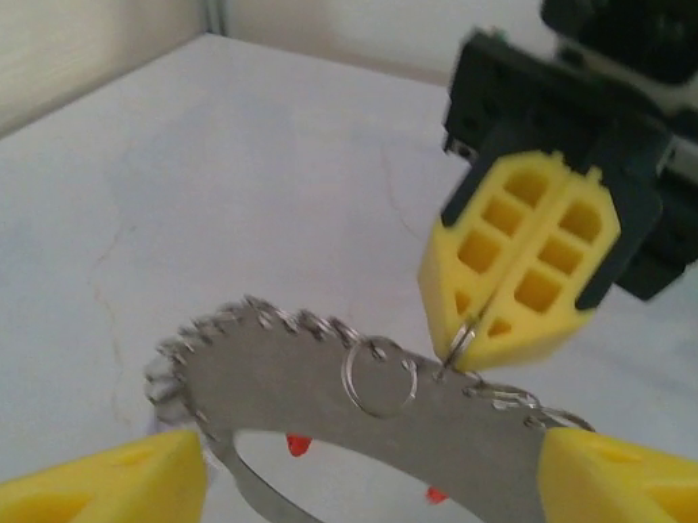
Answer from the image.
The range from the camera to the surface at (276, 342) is 0.147 metres.
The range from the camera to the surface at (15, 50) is 0.591 metres.
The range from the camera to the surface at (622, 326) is 0.396 metres.
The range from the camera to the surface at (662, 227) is 0.172 metres.
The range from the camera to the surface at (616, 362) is 0.370 metres.
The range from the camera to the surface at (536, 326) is 0.142 metres.
